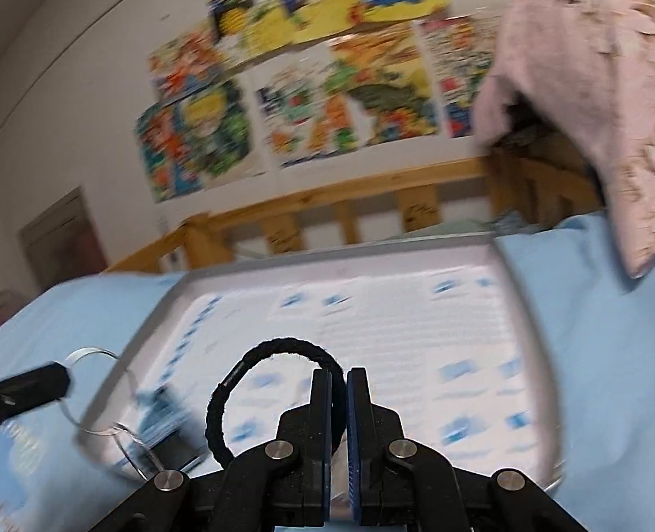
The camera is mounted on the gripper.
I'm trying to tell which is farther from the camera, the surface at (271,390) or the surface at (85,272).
The surface at (85,272)
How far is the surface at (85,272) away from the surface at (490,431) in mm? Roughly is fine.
About 1972 mm
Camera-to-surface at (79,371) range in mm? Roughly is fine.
About 319 mm
